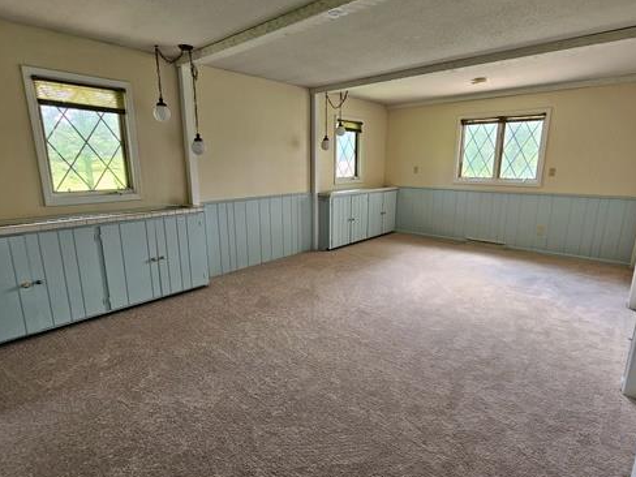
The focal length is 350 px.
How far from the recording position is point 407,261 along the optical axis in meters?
4.82

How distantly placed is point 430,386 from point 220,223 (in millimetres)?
3059

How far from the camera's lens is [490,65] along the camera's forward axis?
3.77m

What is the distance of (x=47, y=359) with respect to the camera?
253 centimetres

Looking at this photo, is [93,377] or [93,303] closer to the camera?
[93,377]

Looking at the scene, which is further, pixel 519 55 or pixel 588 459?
pixel 519 55

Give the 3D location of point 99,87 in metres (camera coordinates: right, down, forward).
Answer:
(-1.98, -1.37, 3.31)

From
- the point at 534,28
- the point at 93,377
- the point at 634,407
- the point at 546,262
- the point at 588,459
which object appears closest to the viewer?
the point at 588,459

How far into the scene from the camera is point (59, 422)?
190cm

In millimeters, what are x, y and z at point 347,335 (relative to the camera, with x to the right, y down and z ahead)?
(238, 770, 2784)

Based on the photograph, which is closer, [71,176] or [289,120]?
[71,176]

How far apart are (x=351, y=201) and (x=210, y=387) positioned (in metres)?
3.93

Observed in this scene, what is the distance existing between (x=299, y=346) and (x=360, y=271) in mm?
1904

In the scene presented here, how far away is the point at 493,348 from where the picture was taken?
8.42 feet

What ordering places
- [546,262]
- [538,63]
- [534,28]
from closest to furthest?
[534,28] → [538,63] → [546,262]

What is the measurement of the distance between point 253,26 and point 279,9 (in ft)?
1.28

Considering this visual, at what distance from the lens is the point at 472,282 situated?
156 inches

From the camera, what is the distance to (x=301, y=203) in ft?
17.4

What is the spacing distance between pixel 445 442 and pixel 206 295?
269cm

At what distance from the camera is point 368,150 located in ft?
20.9

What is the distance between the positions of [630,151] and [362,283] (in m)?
3.82

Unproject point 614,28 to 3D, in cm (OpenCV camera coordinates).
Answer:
(237, -168, 279)

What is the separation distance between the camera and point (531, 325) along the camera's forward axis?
2923 mm
